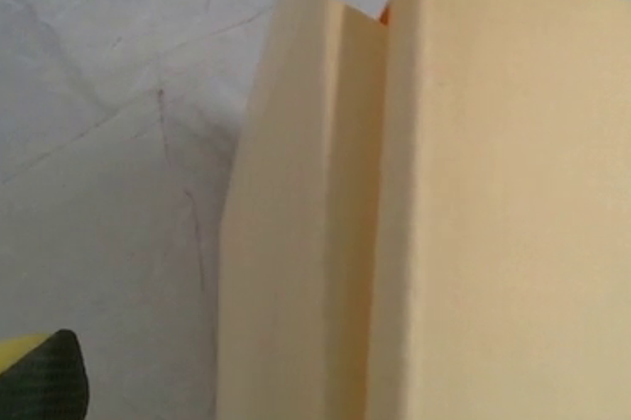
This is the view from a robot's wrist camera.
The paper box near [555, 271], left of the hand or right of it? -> right
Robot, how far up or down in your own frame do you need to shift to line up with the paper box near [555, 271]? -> up: 3.5 centimeters
